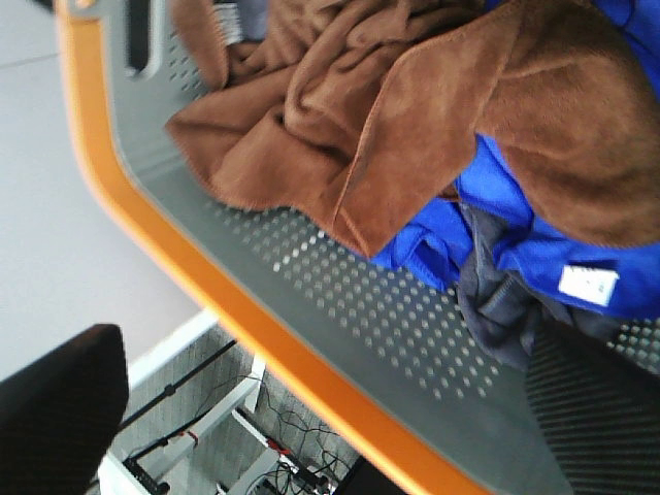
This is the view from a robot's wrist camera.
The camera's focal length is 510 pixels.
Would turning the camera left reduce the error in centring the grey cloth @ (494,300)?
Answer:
No.
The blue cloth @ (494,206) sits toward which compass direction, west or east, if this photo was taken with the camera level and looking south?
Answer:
West.
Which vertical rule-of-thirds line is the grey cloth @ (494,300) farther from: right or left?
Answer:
Left.
